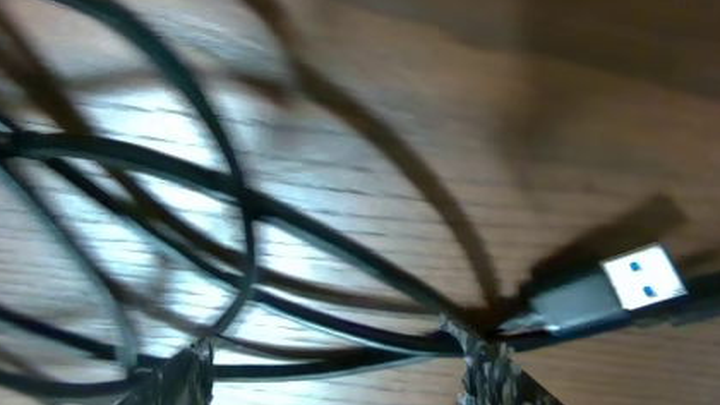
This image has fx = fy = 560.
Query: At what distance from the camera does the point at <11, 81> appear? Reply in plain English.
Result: Approximately 0.107 m.
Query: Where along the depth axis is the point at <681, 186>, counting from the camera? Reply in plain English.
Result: Roughly 0.127 m.
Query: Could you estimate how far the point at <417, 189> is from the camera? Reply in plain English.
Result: 0.124 m or so.
